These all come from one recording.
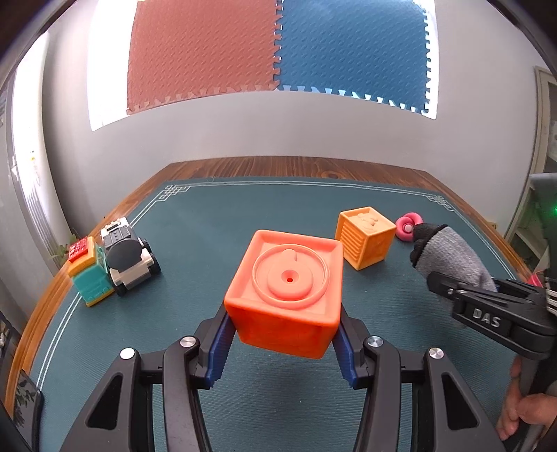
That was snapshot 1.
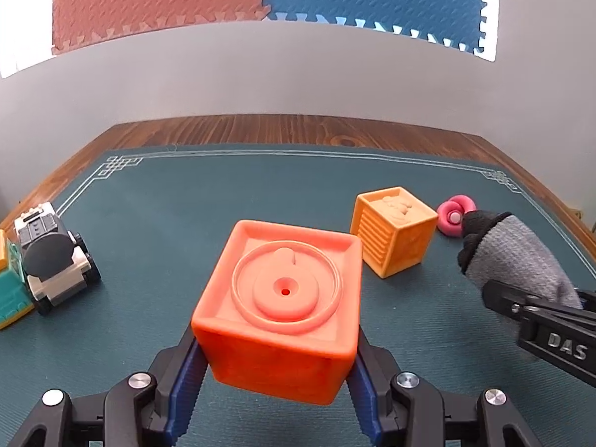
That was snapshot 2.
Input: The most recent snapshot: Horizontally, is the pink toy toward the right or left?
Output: right
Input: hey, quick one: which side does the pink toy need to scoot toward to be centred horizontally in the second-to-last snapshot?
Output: left
